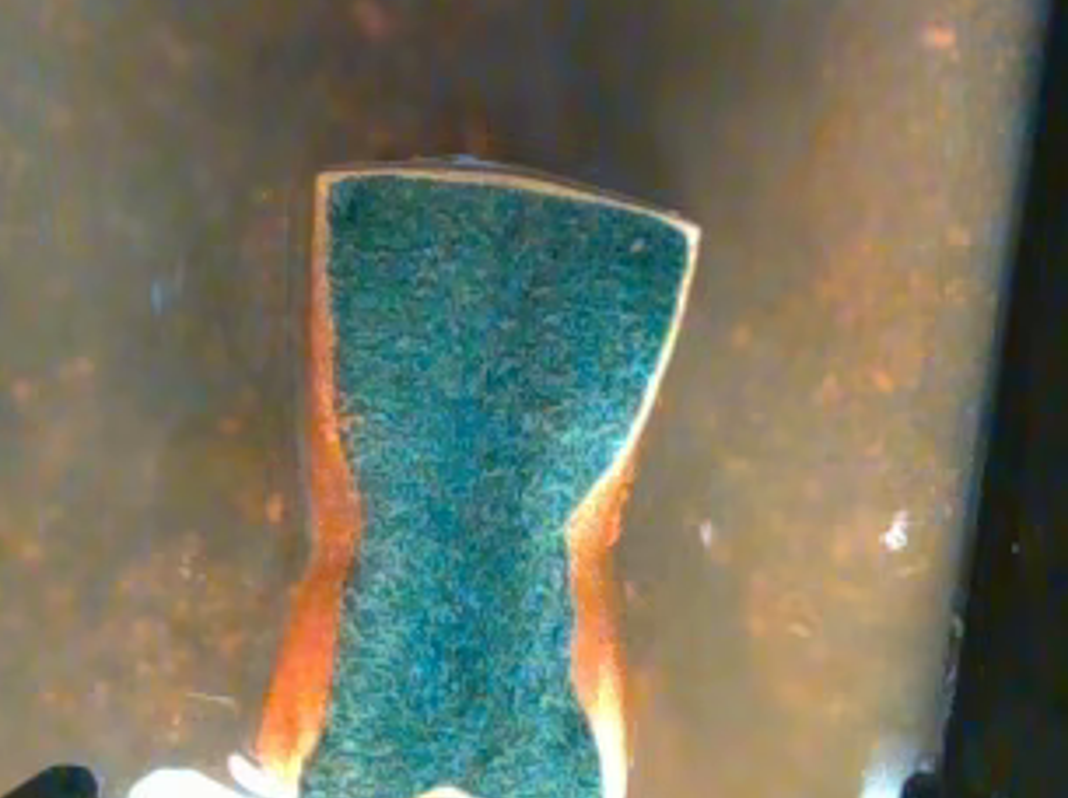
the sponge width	1.7 in
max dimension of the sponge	3.3 in
